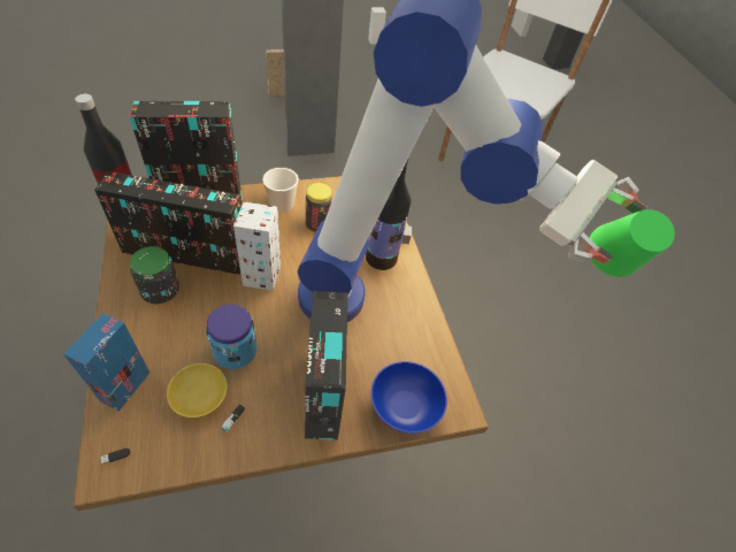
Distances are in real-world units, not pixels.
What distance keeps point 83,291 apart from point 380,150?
1.67m

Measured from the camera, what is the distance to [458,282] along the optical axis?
2.12 m

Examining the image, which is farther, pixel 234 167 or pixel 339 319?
pixel 234 167

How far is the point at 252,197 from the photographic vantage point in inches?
48.62

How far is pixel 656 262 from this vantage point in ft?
7.58

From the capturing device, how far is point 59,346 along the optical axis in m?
1.73

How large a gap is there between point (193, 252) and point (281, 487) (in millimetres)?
865

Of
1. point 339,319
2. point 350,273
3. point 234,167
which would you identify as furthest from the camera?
point 234,167

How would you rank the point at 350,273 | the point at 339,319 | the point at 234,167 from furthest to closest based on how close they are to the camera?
the point at 234,167 > the point at 350,273 > the point at 339,319

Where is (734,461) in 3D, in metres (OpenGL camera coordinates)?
(1.255, -0.638, -1.742)

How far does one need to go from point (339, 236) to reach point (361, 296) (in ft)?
0.73

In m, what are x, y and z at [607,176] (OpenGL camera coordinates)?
(0.352, 0.147, -0.738)

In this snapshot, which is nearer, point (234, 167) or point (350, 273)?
point (350, 273)

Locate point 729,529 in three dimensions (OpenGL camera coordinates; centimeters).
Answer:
(113.7, -79.9, -159.8)

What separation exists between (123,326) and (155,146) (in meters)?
0.43

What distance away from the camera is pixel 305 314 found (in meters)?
1.02

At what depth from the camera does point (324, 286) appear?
93.6 cm

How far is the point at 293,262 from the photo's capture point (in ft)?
3.66

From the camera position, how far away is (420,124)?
0.66 m

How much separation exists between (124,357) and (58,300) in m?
1.30

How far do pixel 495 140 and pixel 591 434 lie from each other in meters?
1.43

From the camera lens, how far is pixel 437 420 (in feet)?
2.87
